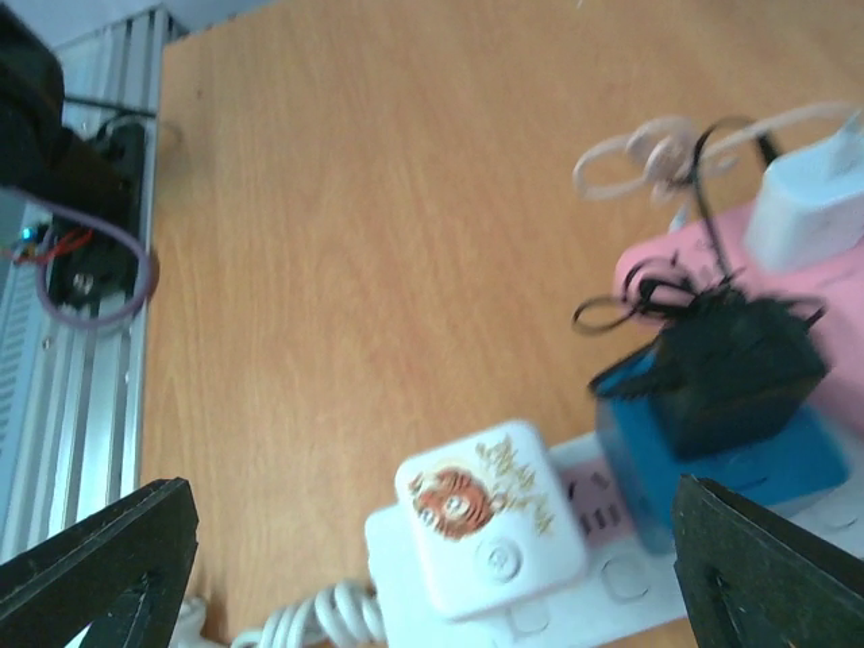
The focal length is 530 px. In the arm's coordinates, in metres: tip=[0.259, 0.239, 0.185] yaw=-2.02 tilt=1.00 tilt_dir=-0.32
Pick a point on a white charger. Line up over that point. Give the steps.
White charger: pixel (807, 209)
Where the gripper would land: (489, 563)
Offset right in the picture ≈ 0.125 m
Offset up in the picture ≈ 0.114 m
Picture right, in the arm's axes = (cos(yaw), sin(yaw)) = (cos(-2.02), sin(-2.02)) = (-0.434, -0.901)
Picture up, in the arm's axes = (-sin(yaw), cos(yaw)) = (0.901, -0.434)
Move = offset right × picture right + offset up × picture up = 0.125 × (-0.434, -0.901) + 0.114 × (0.901, -0.434) = (0.048, -0.162) m
Goal = tip + move = (0.259, 0.239) + (0.048, -0.162) = (0.307, 0.077) m
Length of the move = √(0.048² + (-0.162)²) = 0.169 m
Lined up already (within 0.02 m)? 0.169 ≥ 0.02, so no
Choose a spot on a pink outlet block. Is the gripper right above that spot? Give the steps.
Pink outlet block: pixel (834, 280)
Where the gripper would land: (489, 563)
Offset right in the picture ≈ 0.147 m
Offset up in the picture ≈ 0.105 m
Picture right, in the arm's axes = (cos(yaw), sin(yaw)) = (cos(-2.02), sin(-2.02)) = (-0.434, -0.901)
Picture up, in the arm's axes = (-sin(yaw), cos(yaw)) = (0.901, -0.434)
Move = offset right × picture right + offset up × picture up = 0.147 × (-0.434, -0.901) + 0.105 × (0.901, -0.434) = (0.031, -0.178) m
Goal = tip + move = (0.259, 0.239) + (0.031, -0.178) = (0.290, 0.061) m
Length of the move = √(0.031² + (-0.178)²) = 0.181 m
Lined up (within 0.02 m)? 0.181 ≥ 0.02, so no
